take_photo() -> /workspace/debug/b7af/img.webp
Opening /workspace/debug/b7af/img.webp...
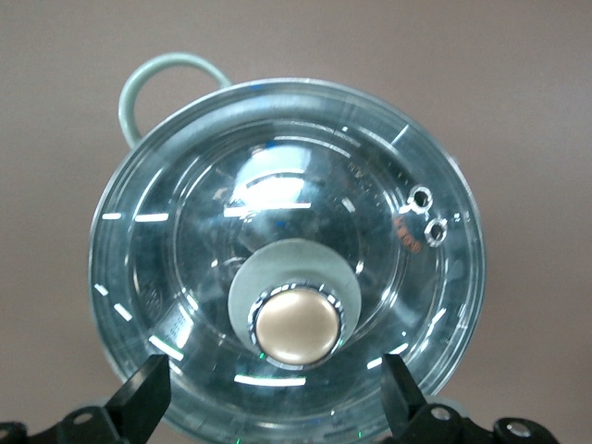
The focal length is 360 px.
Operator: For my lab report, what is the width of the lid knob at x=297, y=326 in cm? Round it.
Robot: 4 centimeters.
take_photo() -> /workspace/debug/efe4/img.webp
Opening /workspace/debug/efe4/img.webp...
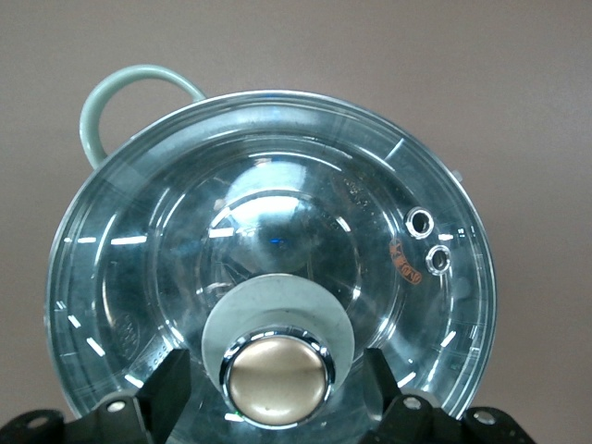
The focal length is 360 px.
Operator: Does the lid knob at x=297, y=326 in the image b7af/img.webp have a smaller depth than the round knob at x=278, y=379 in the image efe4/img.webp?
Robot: No.
